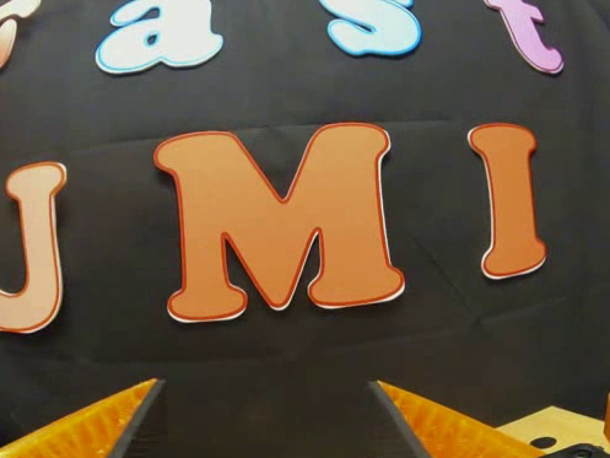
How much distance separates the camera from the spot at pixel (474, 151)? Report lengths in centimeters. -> It's 64.0 cm away.
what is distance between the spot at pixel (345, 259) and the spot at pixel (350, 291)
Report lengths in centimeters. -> About 5.8 cm.
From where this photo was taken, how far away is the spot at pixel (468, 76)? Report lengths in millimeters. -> Close to 640 mm.
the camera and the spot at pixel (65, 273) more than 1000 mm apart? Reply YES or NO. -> NO
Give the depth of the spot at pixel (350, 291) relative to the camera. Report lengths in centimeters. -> Depth: 60.5 cm.
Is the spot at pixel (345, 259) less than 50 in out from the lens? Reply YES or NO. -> YES
